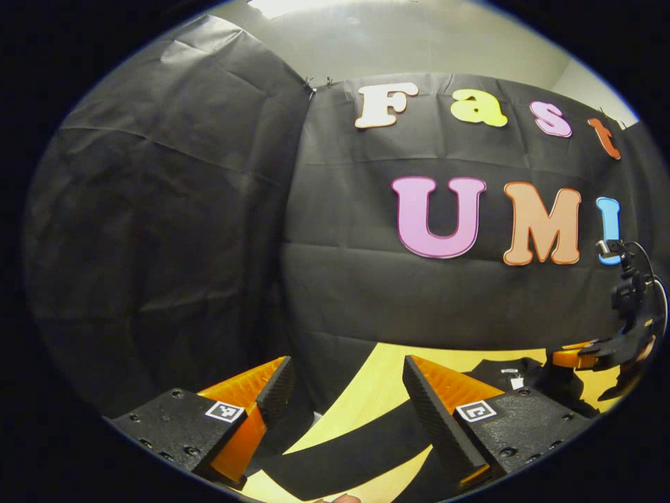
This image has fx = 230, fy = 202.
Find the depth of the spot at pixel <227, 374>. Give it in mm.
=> 467 millimeters
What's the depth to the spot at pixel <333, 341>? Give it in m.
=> 0.787 meters
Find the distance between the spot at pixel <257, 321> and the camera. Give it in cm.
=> 66.1 centimeters
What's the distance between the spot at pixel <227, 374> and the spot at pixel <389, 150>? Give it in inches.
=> 38.6 inches
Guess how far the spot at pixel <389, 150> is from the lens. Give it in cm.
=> 72.3 centimeters
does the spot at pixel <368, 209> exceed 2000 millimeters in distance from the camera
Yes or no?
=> No
